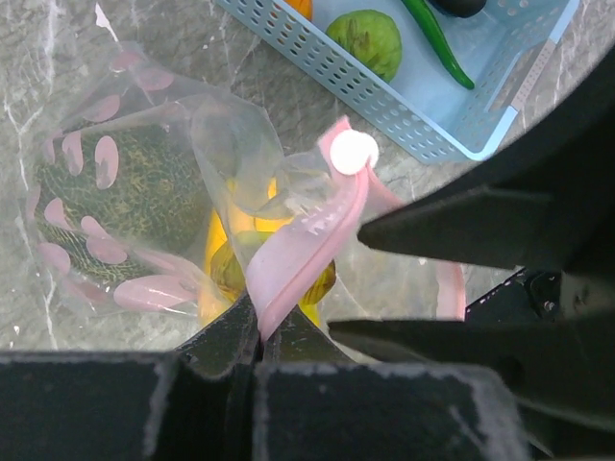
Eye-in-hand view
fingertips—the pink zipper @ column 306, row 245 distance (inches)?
about 1.3 in

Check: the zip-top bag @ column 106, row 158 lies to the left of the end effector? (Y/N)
Y

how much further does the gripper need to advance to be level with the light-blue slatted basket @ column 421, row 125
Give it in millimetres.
about 224 mm

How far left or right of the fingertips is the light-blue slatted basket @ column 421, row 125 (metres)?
right 0.120 m

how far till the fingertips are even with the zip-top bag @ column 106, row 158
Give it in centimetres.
about 19.7 cm

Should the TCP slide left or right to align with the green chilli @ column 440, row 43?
right

